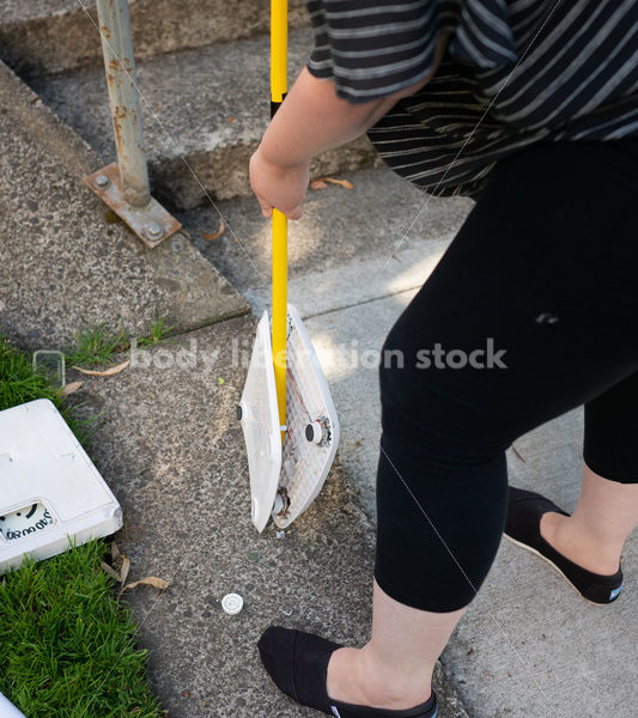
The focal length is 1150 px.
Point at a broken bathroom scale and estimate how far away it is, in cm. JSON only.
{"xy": [302, 431], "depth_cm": 138.8}
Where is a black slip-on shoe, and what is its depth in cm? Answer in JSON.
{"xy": [313, 671], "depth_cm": 127.7}
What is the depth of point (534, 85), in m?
0.948
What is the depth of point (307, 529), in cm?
144.7
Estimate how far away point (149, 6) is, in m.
1.944
